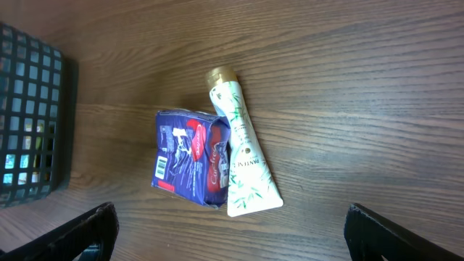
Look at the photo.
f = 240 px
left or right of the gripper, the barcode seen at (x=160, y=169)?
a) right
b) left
b
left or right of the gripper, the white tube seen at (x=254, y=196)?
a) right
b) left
a
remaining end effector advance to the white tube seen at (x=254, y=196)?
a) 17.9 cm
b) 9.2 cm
a
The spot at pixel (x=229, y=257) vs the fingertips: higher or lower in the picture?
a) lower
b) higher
a
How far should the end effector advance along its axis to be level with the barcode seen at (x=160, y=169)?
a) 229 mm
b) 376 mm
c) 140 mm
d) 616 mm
a
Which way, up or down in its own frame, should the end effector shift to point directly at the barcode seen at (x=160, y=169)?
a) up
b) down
b
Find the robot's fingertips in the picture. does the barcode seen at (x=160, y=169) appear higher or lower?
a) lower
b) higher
b
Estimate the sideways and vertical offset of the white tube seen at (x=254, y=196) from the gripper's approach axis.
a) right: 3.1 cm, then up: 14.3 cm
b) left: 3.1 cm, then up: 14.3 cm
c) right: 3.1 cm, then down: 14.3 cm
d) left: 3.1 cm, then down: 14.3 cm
c
